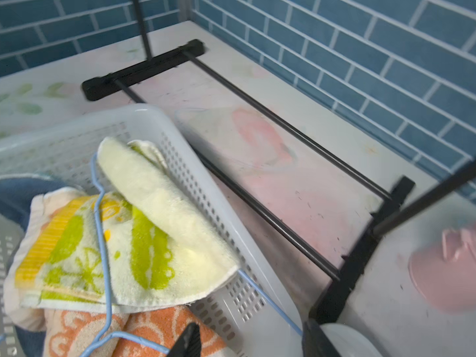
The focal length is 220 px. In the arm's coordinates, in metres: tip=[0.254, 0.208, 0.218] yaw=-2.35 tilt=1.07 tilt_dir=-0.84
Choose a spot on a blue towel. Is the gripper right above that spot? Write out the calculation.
Blue towel: pixel (7, 192)
Going straight down, the gripper lands at: (228, 351)
Error right in the image ≈ -0.267 m
Error up in the image ≈ 0.140 m
Image right, in the arm's axes = (cos(yaw), sin(yaw)) = (cos(-2.35), sin(-2.35)) = (-0.703, -0.711)
Image up, in the arm's axes = (-sin(yaw), cos(yaw)) = (0.711, -0.703)
Move = error right × image right + error up × image up = -0.267 × (-0.703, -0.711) + 0.140 × (0.711, -0.703) = (0.287, 0.091) m
Target = tip + move = (0.254, 0.208) + (0.287, 0.091) = (0.541, 0.299) m
Distance to move = √(0.287² + 0.091²) = 0.301 m
Lined up (within 0.02 m)? 0.301 ≥ 0.02, so no
